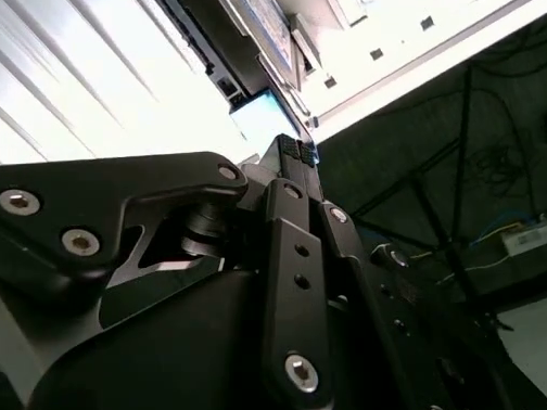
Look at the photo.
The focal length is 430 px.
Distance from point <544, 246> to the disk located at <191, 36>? 1693 mm.
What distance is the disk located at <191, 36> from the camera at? 166 mm.
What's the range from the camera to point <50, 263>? 66 mm.
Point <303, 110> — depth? 196 mm.
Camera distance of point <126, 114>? 350 mm.
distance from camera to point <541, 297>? 1688 mm.
